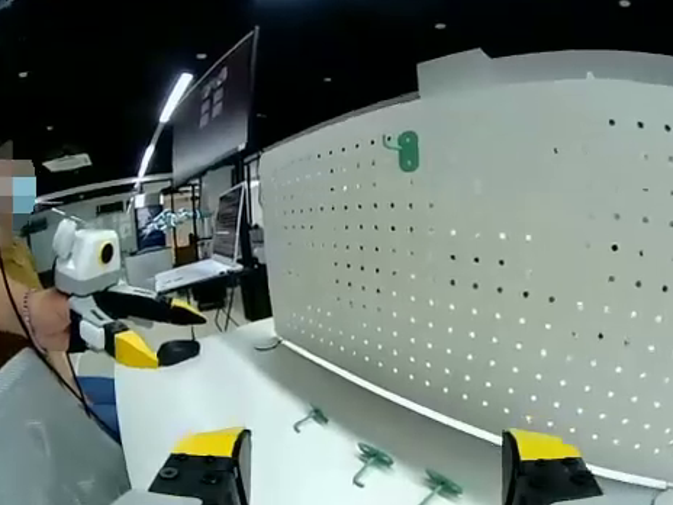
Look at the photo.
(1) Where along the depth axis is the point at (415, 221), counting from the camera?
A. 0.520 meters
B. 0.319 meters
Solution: B
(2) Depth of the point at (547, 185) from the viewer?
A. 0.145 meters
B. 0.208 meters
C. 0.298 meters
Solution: B
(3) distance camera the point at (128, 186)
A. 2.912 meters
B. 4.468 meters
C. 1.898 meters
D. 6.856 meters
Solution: B
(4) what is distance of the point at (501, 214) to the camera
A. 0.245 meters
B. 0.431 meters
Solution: A
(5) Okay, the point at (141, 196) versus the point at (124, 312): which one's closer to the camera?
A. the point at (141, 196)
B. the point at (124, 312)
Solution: B
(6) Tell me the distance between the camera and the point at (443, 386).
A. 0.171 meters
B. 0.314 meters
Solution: B
